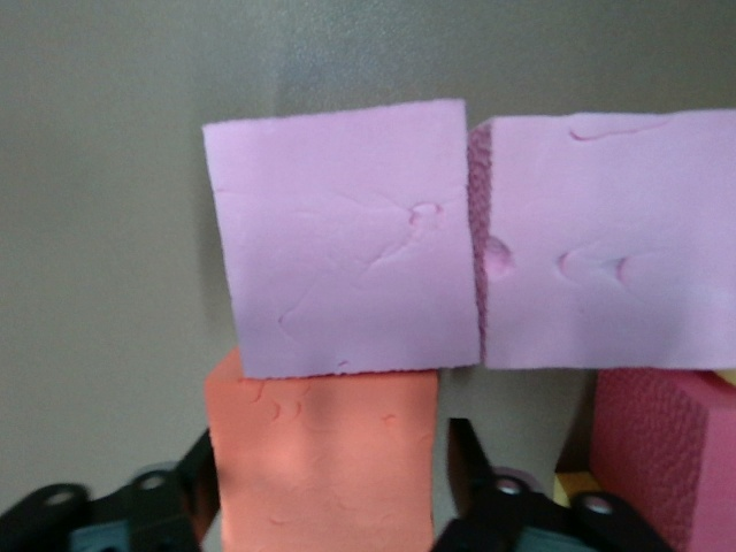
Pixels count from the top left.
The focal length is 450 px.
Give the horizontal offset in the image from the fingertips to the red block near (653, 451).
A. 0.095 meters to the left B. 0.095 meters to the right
B
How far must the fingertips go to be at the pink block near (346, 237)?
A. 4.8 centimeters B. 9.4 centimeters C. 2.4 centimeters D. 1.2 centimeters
B
